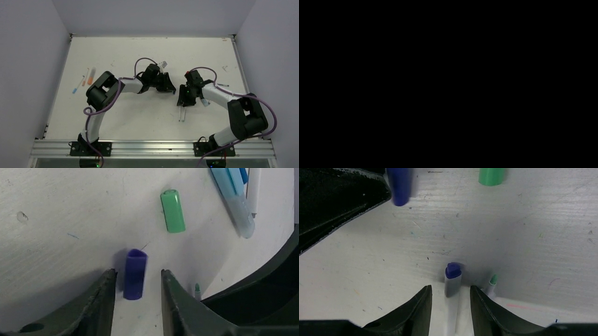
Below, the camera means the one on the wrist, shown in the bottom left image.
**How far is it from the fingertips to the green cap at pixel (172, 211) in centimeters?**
6 cm

